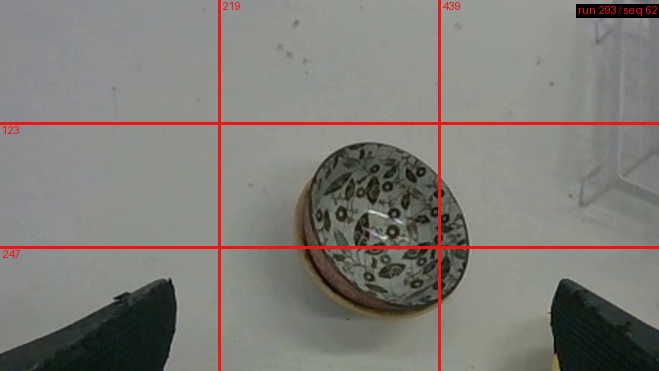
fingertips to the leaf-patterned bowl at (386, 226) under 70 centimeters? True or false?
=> true
